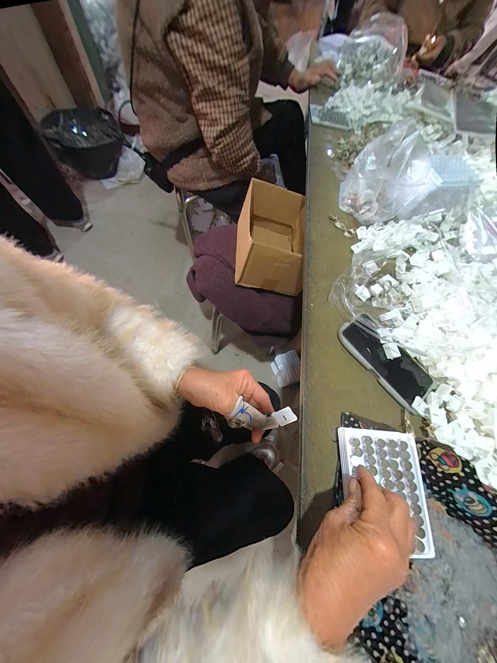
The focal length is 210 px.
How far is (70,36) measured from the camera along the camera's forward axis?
1207mm

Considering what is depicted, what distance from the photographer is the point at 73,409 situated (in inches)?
7.25

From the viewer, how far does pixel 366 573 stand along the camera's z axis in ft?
0.566

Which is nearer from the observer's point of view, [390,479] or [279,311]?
[390,479]

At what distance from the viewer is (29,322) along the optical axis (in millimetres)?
158

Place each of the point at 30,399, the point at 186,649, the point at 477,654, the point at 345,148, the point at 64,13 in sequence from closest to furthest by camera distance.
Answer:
the point at 30,399
the point at 186,649
the point at 477,654
the point at 345,148
the point at 64,13

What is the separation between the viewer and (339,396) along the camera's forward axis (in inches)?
13.44

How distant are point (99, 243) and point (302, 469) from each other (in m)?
1.567

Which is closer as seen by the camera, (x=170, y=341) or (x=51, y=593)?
(x=51, y=593)

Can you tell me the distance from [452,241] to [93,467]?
796 millimetres

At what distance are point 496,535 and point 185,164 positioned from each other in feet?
3.430

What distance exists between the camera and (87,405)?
7.68 inches

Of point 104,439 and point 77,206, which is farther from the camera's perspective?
point 77,206

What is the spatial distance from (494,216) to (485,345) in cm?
37.9

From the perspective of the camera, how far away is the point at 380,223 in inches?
19.35

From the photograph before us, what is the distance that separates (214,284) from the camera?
2.013 ft

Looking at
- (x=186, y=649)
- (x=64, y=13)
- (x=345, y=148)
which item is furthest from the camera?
(x=64, y=13)

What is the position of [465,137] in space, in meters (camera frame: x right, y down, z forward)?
(0.668, -0.596, 0.647)

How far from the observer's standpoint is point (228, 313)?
624mm

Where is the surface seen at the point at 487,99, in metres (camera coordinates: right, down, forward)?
(0.866, -0.838, 0.762)

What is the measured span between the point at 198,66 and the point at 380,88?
0.629 m

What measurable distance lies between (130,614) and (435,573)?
0.350m

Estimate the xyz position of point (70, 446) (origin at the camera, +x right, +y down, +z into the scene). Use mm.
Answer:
(-160, 103, 189)
